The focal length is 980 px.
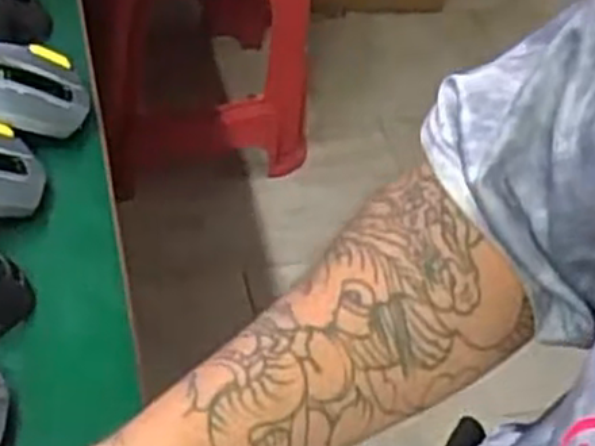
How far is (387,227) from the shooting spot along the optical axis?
0.423 m

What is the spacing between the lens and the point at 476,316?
0.416 m

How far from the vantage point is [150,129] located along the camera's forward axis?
1.571 m

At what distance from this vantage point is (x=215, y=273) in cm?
142.1

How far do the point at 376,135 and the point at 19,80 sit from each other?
113.9 cm

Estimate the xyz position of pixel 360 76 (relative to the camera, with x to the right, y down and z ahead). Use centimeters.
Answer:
(10.2, -24.7, 166.6)

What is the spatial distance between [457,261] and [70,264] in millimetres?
219

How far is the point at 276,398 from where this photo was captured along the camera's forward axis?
1.210 ft

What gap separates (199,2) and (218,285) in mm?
569

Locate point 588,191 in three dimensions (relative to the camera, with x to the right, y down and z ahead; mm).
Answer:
(104, -11, 366)

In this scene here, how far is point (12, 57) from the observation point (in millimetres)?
570

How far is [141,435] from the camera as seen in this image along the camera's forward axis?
346mm

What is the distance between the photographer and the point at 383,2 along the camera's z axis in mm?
1756

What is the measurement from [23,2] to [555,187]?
393 mm

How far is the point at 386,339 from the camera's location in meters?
0.398

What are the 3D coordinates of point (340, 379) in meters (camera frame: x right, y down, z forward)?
(0.016, 0.061, 0.387)
